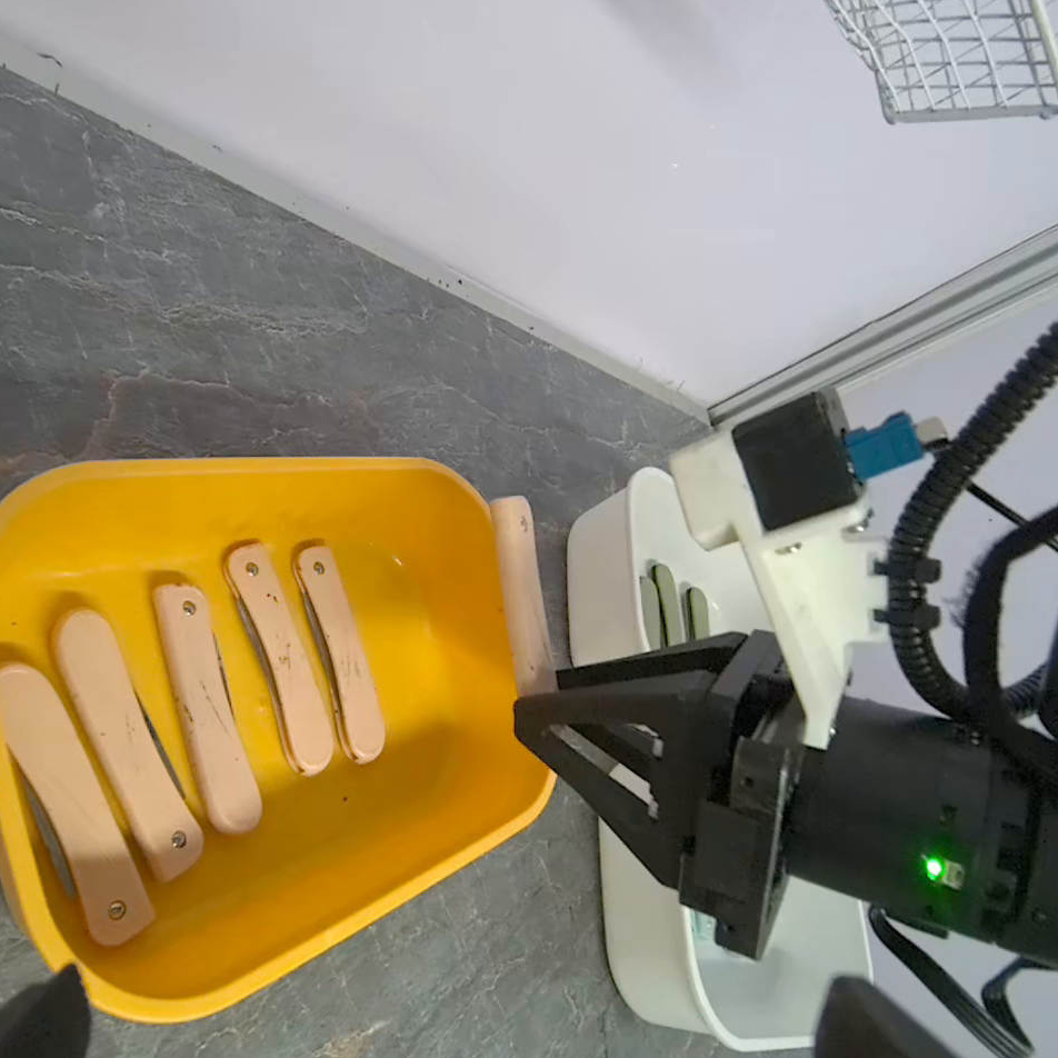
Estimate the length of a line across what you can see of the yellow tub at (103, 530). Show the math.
Real span ~ 16.5 cm
Opposite edges: (188, 460), (307, 960)
Span in pixels = sqrt((307 - 188)**2 + (960 - 460)**2) = 514 px
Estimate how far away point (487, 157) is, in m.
0.472
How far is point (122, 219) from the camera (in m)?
0.357
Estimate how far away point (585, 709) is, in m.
0.232
